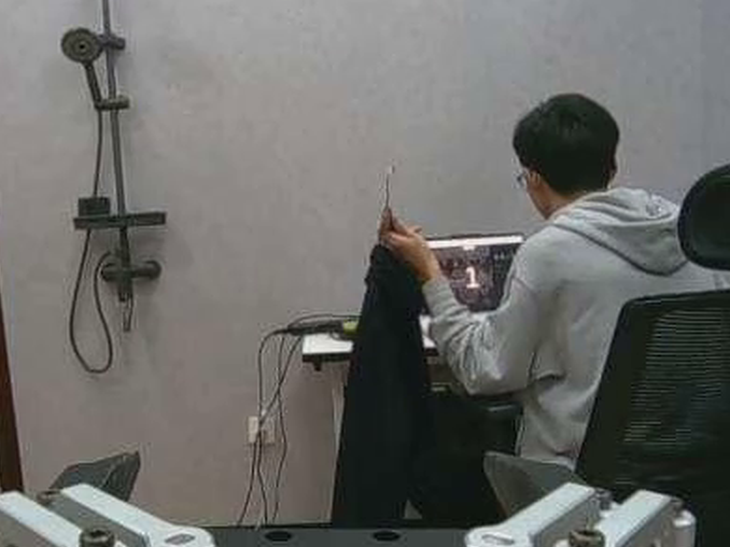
Q1. Estimate how far point column 273, row 200 lies from point column 32, row 284 in the physical scene. Use meters. Leave out the unit.
A1. 0.83

Q2. Looking at this photo, what's the depth of point column 473, row 273 in meters? Leave out the unit.
A2. 2.16

Q3. Estimate the distance between the camera and point column 475, row 174. Use meters. Leave out the unit.
A3. 2.33

Q4. Along the viewing direction, how far away is point column 230, row 325 in meters? Leave out the unit.
A4. 2.33

Q5. is point column 28, row 187 further away than 1 m from cam
(Y/N)
A5. Y.

